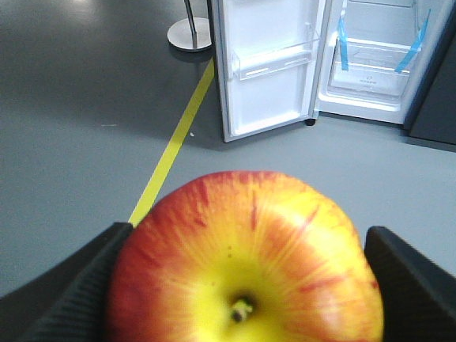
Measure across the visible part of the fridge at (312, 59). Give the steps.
Physical size ~ 74.4 cm
Edge pixels: (215, 59), (435, 59)
Size in pixels = 435 - 215 = 220 px
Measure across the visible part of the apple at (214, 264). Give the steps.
Physical size ~ 6.2 cm
Edge pixels: (115, 264), (367, 264)
Size in pixels = 367 - 115 = 252 px
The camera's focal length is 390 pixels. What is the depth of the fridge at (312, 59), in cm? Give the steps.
Distance = focal length * physical size / size in pixels = 390 * 74.4 / 220 = 131.9 cm
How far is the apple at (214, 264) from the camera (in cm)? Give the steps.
Distance = focal length * physical size / size in pixels = 390 * 6.2 / 252 = 9.6 cm
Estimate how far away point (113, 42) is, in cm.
203.6
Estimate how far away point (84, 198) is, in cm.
142.9
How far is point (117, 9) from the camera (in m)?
2.230
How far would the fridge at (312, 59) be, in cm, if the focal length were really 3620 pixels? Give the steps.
Distance = focal length * physical size / size in pixels = 3620 * 74.4 / 220 = 1224.2 cm
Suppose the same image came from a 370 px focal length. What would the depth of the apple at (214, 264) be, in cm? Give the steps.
Distance = focal length * physical size / size in pixels = 370 * 6.2 / 252 = 9.1 cm
